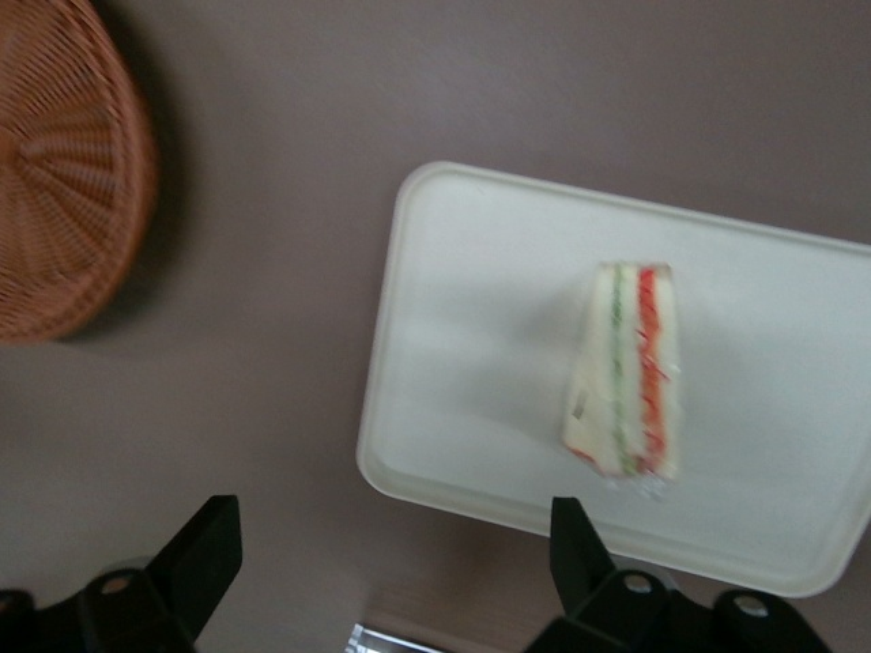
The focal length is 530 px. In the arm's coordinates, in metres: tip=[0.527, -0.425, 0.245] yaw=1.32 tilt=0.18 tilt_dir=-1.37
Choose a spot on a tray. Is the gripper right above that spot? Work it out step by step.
Tray: pixel (477, 313)
Spot straight below the gripper: (473, 325)
Error right in the picture ~ 0.003 m
Error up in the picture ~ 0.010 m
Picture right, in the arm's axes = (cos(yaw), sin(yaw)) = (cos(1.32), sin(1.32)) = (0.248, 0.969)
Picture up, in the arm's axes = (-sin(yaw), cos(yaw)) = (-0.969, 0.248)
Move = error right * picture right + error up * picture up = 0.003 * (0.248, 0.969) + 0.010 * (-0.969, 0.248) = (-0.009, 0.005) m
Target = tip + move = (0.527, -0.425) + (-0.009, 0.005) = (0.518, -0.420) m
Distance to move = sqrt((-0.009)**2 + 0.005**2) = 0.010 m
Lined up (within 0.02 m)? 0.010 < 0.02, so yes
